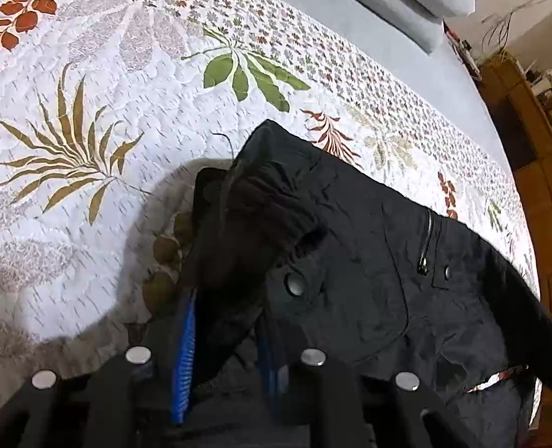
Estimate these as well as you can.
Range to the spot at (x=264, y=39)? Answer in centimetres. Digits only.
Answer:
32.9
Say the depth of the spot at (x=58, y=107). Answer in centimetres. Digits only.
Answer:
16.0
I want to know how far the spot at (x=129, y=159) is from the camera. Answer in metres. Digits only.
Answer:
0.183
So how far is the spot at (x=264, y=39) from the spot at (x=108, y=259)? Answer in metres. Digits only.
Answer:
0.311
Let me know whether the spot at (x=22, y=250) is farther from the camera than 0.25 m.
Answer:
No.
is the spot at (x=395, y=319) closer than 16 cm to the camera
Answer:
No.
